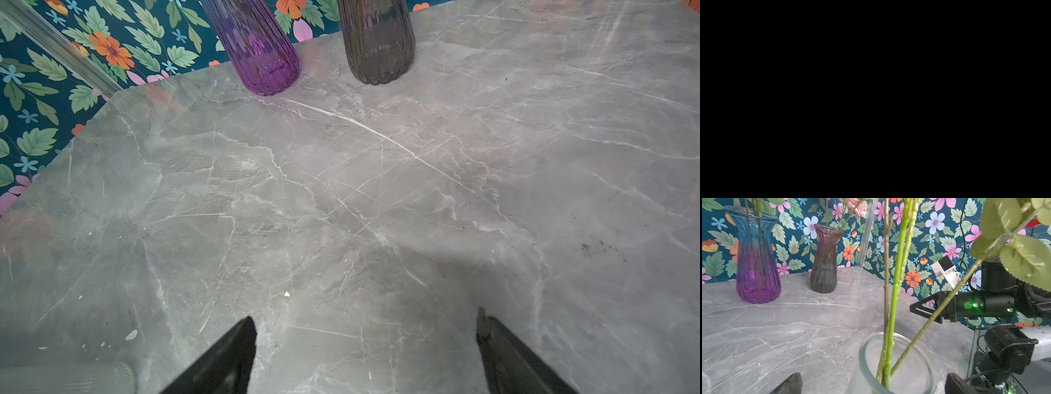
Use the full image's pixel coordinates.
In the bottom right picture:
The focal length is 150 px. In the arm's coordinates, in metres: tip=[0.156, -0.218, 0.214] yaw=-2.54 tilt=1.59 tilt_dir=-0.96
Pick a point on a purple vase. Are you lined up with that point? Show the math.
Purple vase: pixel (757, 260)
Where the gripper would land, going straight down: (870, 392)
Offset right in the image ~ -0.292 m
Offset up in the image ~ 0.324 m
Image right, in the arm's axes = (cos(yaw), sin(yaw)) = (cos(-2.54), sin(-2.54)) = (-0.824, -0.566)
Image up, in the arm's axes = (-sin(yaw), cos(yaw)) = (0.566, -0.824)
Move = offset right * image right + offset up * image up = -0.292 * (-0.824, -0.566) + 0.324 * (0.566, -0.824) = (0.424, -0.102) m
Target = tip + move = (0.156, -0.218) + (0.424, -0.102) = (0.580, -0.320) m
Distance to move = sqrt(0.424**2 + (-0.102)**2) = 0.436 m
Lined up (within 0.02 m)? 0.436 >= 0.02, so no
